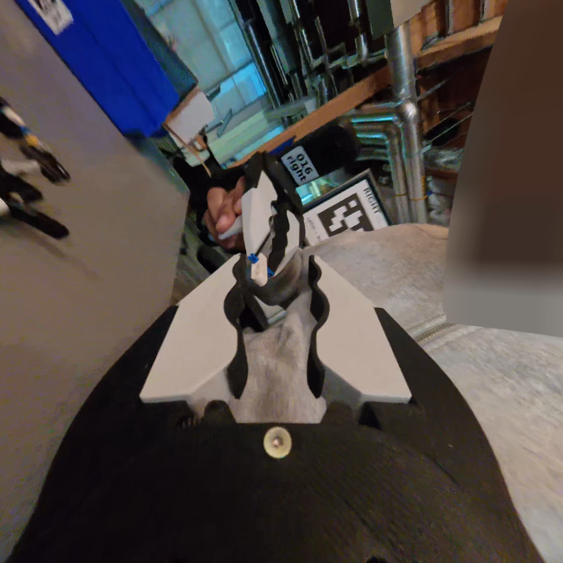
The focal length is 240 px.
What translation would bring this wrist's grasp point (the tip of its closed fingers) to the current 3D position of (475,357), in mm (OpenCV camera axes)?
(144, 71, 22)

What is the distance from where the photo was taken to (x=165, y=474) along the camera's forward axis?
0.045 m

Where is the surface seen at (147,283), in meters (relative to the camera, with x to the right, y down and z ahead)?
(-0.111, 0.002, 0.195)

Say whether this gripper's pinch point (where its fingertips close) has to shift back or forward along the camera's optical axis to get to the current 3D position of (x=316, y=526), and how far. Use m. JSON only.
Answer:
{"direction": "back", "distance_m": 0.113}

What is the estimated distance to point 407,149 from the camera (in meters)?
2.421

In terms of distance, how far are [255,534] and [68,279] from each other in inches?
5.93

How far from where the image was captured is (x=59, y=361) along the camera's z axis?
0.102 m

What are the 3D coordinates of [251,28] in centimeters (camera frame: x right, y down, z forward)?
(-54.3, -452.7, 422.8)

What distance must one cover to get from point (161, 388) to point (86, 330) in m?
0.089

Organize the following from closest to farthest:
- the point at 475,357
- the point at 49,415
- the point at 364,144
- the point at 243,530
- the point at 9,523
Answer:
the point at 243,530 → the point at 9,523 → the point at 49,415 → the point at 475,357 → the point at 364,144

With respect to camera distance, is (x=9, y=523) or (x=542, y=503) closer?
(x=9, y=523)

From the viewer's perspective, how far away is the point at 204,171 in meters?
2.203

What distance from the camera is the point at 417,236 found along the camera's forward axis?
0.309 meters

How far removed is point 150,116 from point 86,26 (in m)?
0.102

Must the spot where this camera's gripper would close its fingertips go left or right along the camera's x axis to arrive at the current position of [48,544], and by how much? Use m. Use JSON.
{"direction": "left", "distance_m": 0.040}

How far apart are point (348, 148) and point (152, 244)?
0.222 m

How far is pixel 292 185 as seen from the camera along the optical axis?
0.277 meters

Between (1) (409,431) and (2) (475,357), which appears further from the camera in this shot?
(2) (475,357)

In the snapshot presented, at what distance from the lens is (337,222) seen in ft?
2.617

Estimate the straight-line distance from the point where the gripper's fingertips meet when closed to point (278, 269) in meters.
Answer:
0.031

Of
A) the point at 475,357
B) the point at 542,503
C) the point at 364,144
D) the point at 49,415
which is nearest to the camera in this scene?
the point at 49,415

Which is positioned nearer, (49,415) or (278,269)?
(49,415)

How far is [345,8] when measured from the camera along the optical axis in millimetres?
2735

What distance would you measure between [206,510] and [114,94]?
470mm

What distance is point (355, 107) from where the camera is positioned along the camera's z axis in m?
2.844

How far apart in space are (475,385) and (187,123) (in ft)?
1.721

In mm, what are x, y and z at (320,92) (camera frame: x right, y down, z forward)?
(565, -2744, 3435)
